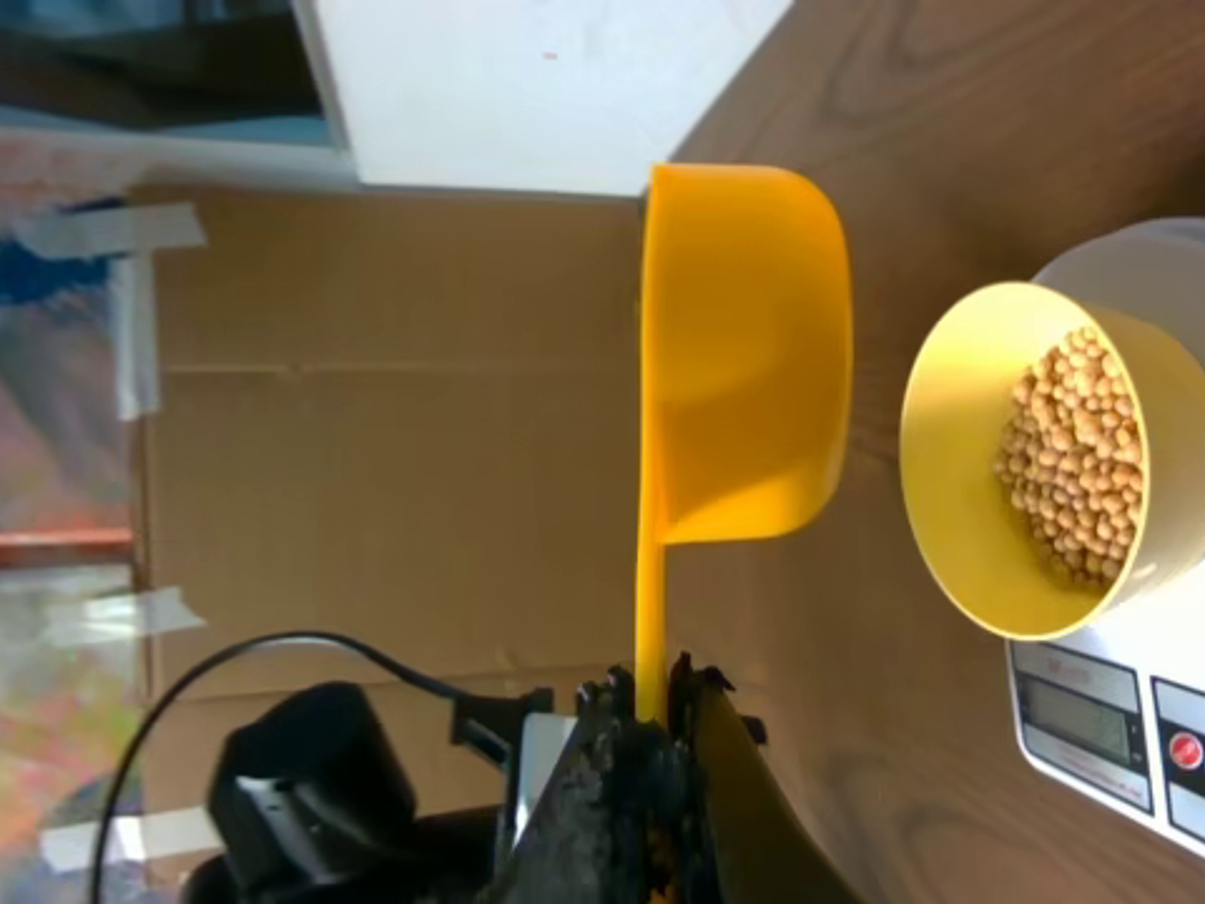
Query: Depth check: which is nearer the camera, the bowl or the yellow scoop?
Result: the yellow scoop
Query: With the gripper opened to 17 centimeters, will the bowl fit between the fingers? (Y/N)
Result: Y
